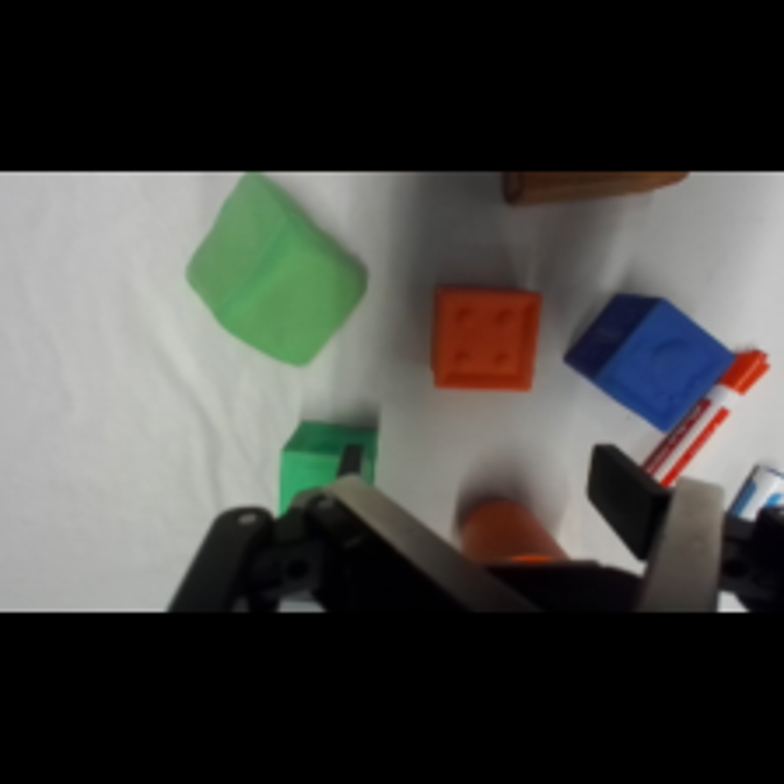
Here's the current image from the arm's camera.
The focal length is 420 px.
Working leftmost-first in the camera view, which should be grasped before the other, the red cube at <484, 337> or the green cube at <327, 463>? the green cube
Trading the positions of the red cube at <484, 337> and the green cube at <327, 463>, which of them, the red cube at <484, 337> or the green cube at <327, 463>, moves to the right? the green cube
